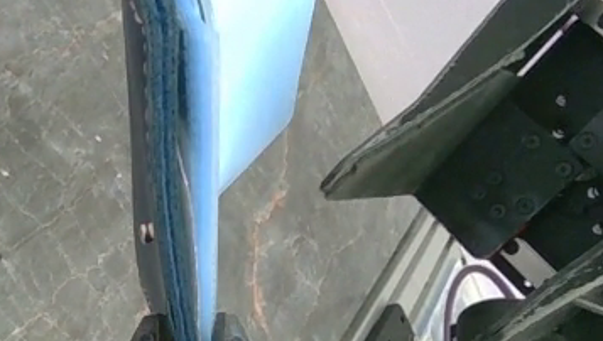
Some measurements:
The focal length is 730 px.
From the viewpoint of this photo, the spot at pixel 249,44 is 19.0 cm away.
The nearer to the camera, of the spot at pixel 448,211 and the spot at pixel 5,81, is the spot at pixel 448,211.
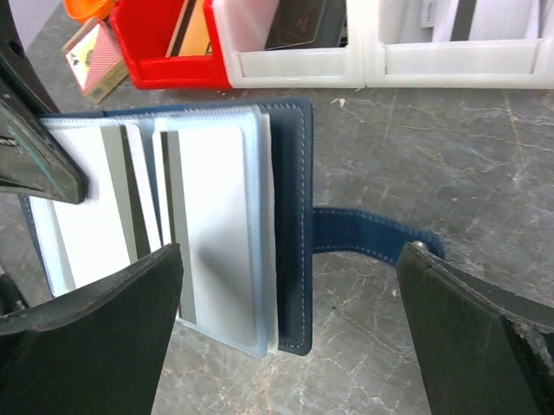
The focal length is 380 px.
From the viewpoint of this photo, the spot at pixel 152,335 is 11.8 cm away.
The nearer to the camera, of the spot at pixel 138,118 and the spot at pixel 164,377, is the spot at pixel 138,118.
